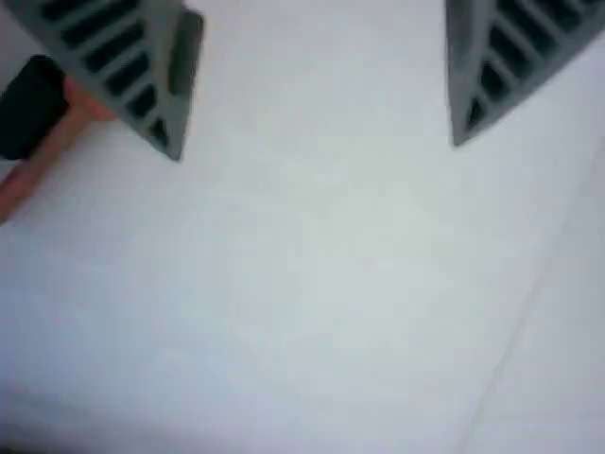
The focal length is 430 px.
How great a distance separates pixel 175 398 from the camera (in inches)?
10.47

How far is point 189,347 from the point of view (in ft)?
0.90

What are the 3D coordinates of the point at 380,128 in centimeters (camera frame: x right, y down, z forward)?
(5.7, -7.1, 30.8)

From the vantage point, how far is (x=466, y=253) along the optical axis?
309 millimetres

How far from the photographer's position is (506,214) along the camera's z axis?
313mm

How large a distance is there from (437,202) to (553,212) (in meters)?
0.09

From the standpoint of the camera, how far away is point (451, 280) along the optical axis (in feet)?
1.01

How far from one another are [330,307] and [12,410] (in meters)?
0.20

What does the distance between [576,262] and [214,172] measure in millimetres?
275

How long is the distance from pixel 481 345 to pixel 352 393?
99mm

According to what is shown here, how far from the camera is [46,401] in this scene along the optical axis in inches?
9.95

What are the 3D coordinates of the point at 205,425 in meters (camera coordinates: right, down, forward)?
(-0.059, 0.121, 0.263)

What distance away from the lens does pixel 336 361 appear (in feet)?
0.94

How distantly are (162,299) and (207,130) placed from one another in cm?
11.6

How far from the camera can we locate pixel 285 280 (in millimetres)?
291

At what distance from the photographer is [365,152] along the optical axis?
1.002 feet

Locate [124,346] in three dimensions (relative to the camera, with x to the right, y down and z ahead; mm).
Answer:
(-110, 74, 266)

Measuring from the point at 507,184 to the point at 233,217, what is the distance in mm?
199
